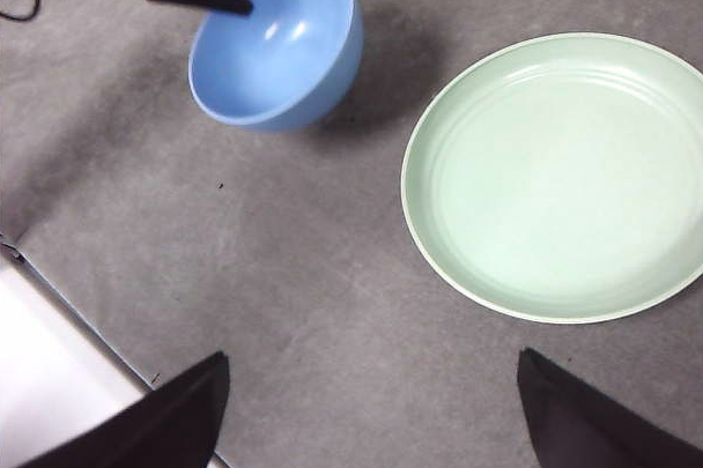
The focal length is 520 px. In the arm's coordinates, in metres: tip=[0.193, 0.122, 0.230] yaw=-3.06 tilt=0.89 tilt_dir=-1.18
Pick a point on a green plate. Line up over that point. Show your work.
Green plate: pixel (568, 188)
Going straight down, the gripper lands at: (496, 447)
Offset right in the picture ≈ 0.062 m
Offset up in the picture ≈ 0.154 m
Picture right, in the arm's axes = (cos(yaw), sin(yaw)) = (cos(-3.06), sin(-3.06)) = (-0.997, -0.082)
Picture up, in the arm's axes = (-sin(yaw), cos(yaw)) = (0.082, -0.997)
Move = offset right × picture right + offset up × picture up = 0.062 × (-0.997, -0.082) + 0.154 × (0.082, -0.997) = (-0.049, -0.159) m
Target = tip + move = (0.193, 0.122) + (-0.049, -0.159) = (0.144, -0.037) m
Length of the move = √((-0.049)² + (-0.159)²) = 0.166 m
Lined up before moving (within 0.02 m)? 0.166 ≥ 0.02, so no
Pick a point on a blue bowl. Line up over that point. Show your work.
Blue bowl: pixel (269, 69)
Going straight down, the gripper lands at: (496, 447)
Offset right in the picture ≈ -0.157 m
Offset up in the picture ≈ 0.301 m
Picture right, in the arm's axes = (cos(yaw), sin(yaw)) = (cos(-3.06), sin(-3.06)) = (-0.997, -0.082)
Picture up, in the arm's axes = (-sin(yaw), cos(yaw)) = (0.082, -0.997)
Move = offset right × picture right + offset up × picture up = -0.157 × (-0.997, -0.082) + 0.301 × (0.082, -0.997) = (0.181, -0.287) m
Target = tip + move = (0.193, 0.122) + (0.181, -0.287) = (0.374, -0.165) m
Length of the move = √(0.181² + (-0.287)²) = 0.339 m
Lined up before moving (within 0.02 m)? 0.339 ≥ 0.02, so no
